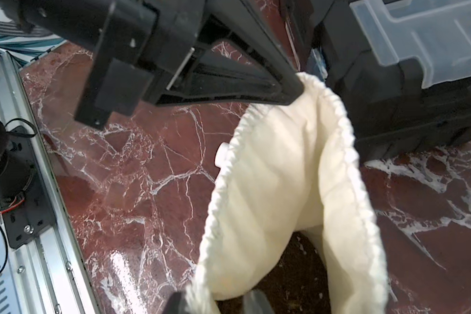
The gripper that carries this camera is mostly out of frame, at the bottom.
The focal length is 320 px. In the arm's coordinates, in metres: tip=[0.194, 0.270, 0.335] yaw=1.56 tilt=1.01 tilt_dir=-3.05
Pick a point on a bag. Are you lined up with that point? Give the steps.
Bag: at (277, 138)
Going straight down, the gripper lands at: (216, 307)
Gap right in the image ≈ 0.026 m
Gap up in the image ≈ 0.083 m
Image right, in the arm's axes = (cos(yaw), sin(yaw)) = (cos(1.56), sin(1.56)) = (0.011, 1.000)
Image up, in the arm's axes = (-sin(yaw), cos(yaw)) = (-1.000, 0.011)
Move = gap right · image right + gap up · image up = 0.026 · (0.011, 1.000) + 0.083 · (-1.000, 0.011) = (-0.083, 0.027) m
Goal = tip + move = (0.194, 0.270) + (-0.083, 0.027) = (0.111, 0.297) m
Distance to move = √((-0.083)² + 0.027²) = 0.087 m
Lined up (within 0.02 m)? 0.087 ≥ 0.02, so no
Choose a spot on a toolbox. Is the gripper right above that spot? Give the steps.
Toolbox: at (414, 25)
Going straight down, the gripper lands at: (216, 307)
Gap right in the image ≈ 0.166 m
Gap up in the image ≈ 0.225 m
Image right, in the arm's axes = (cos(yaw), sin(yaw)) = (cos(1.56), sin(1.56)) = (0.011, 1.000)
Image up, in the arm's axes = (-sin(yaw), cos(yaw)) = (-1.000, 0.011)
Move = gap right · image right + gap up · image up = 0.166 · (0.011, 1.000) + 0.225 · (-1.000, 0.011) = (-0.223, 0.168) m
Goal = tip + move = (0.194, 0.270) + (-0.223, 0.168) = (-0.029, 0.438) m
Distance to move = √((-0.223)² + 0.168²) = 0.279 m
Lined up (within 0.02 m)? 0.279 ≥ 0.02, so no
